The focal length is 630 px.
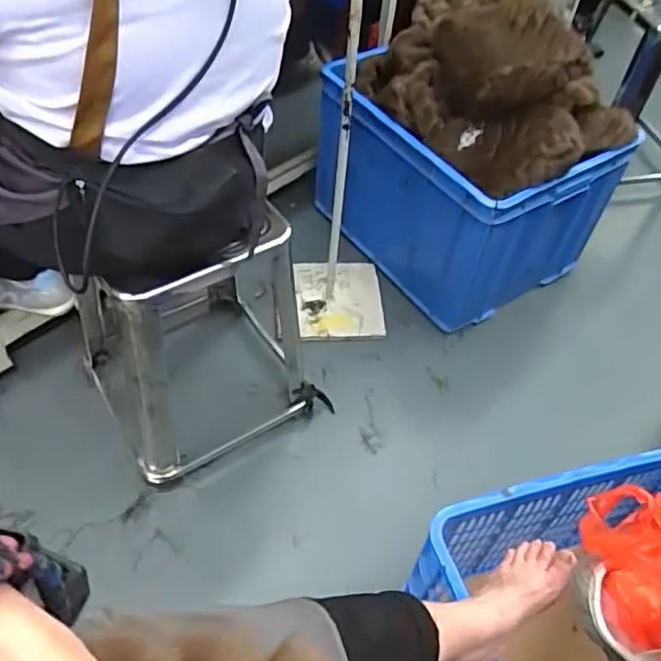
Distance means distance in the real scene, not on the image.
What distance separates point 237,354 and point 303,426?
0.260 metres

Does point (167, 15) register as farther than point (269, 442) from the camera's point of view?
No

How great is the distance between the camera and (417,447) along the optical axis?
129.2 cm

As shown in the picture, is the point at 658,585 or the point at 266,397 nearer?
the point at 658,585

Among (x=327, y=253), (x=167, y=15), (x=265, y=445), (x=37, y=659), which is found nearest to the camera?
(x=37, y=659)

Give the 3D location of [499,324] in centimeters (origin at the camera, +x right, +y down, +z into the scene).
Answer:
(42.6, -1.4, 158.4)

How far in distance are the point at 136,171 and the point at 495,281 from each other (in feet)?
3.219

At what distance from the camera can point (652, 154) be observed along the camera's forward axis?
197.9 centimetres

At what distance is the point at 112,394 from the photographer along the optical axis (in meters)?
1.313

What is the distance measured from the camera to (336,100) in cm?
153.4

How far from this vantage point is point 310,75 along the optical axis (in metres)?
2.132

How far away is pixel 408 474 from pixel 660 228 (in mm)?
1178

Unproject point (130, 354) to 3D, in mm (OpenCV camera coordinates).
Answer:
(-457, 56, 1443)

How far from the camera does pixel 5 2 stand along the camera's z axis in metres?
0.585

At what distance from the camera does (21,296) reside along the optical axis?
4.213ft

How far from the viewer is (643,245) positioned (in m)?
1.841

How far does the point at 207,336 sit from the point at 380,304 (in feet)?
1.413

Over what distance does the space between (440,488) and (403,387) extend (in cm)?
24.7

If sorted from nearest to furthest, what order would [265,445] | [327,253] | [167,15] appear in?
[167,15] < [265,445] < [327,253]

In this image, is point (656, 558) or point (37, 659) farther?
point (656, 558)

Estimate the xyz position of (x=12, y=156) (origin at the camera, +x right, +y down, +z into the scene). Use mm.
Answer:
(-375, -205, 746)

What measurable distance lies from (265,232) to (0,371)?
2.483 ft

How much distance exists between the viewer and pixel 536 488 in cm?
92.0
